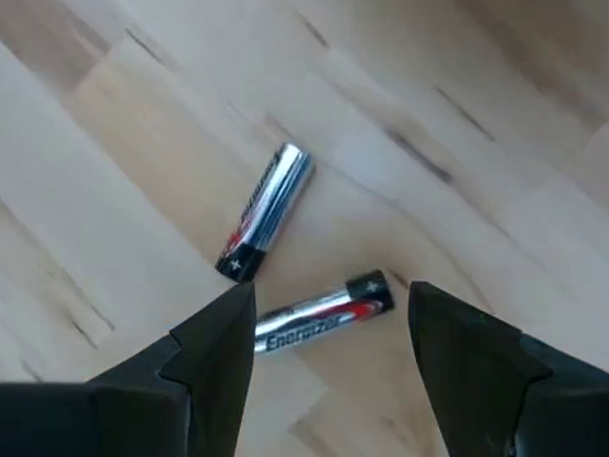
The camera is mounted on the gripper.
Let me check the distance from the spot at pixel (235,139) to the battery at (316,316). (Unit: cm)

roughly 7.0cm

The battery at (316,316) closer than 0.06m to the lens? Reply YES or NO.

NO

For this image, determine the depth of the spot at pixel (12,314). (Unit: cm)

Somewhere near 15.7cm.

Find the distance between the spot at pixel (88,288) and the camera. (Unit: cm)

About 15.4cm from the camera.

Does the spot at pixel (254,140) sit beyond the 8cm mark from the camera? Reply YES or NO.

YES

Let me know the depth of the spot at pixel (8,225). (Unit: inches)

Roughly 6.2in from the viewpoint.

